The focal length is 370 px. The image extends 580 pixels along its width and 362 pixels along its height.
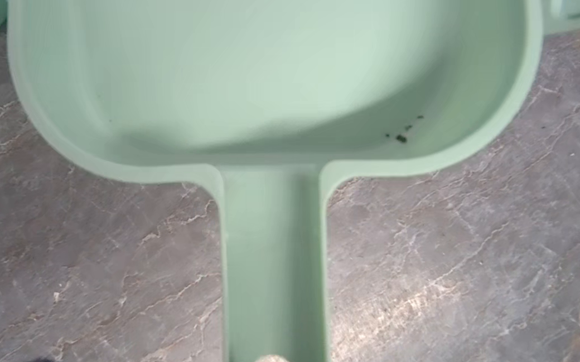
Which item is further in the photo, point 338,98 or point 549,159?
point 549,159

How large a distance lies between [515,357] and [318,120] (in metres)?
0.258

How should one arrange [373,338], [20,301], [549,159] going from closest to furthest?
1. [20,301]
2. [373,338]
3. [549,159]

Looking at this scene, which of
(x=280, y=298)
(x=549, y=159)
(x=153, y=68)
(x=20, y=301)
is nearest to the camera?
(x=280, y=298)

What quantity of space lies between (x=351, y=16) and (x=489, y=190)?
0.731 feet

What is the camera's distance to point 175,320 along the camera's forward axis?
0.800 ft

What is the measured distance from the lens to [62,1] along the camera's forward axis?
110 millimetres

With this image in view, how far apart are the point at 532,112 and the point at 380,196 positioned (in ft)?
0.435

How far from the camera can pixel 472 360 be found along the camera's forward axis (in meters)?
0.291

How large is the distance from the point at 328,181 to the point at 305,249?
17mm

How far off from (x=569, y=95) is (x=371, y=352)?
0.235 meters

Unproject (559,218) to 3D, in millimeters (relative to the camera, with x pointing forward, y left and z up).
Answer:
(317, -189, -25)

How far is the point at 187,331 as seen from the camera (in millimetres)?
245

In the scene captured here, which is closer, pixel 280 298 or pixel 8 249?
pixel 280 298

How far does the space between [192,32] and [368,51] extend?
0.058 m

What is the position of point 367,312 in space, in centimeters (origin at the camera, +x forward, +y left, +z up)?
(27.6, -5.0, -8.5)

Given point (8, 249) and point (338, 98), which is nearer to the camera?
point (338, 98)

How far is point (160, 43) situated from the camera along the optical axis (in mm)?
120

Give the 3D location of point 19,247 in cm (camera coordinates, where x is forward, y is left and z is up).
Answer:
(22.3, 18.2, -4.2)

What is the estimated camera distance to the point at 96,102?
0.384 ft

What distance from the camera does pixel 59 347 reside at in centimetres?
22.4

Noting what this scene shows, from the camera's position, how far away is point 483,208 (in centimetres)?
30.4

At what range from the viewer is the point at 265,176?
0.323 feet
